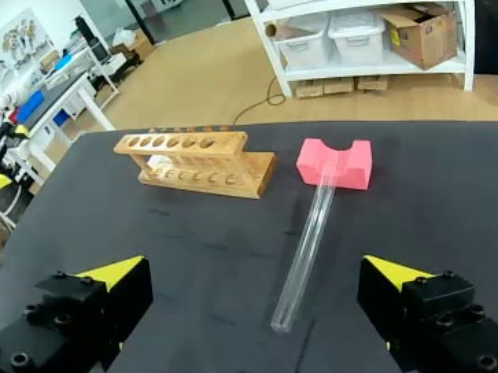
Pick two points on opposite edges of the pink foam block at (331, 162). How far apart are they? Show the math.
True span ≈ 8.4 cm
Edges: (296, 162), (371, 164)
Span in the image = sqrt((371 - 296)^2 + (164 - 162)^2) = 75 px
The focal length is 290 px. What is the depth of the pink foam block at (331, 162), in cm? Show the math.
Depth = focal length * true span / span in the image = 290 * 8.4 / 75 = 32.5 cm
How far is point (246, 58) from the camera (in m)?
2.481
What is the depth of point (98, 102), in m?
3.294
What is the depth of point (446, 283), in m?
0.069
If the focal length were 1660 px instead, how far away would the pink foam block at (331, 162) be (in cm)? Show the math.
Depth = focal length * true span / span in the image = 1660 * 8.4 / 75 = 185.9 cm
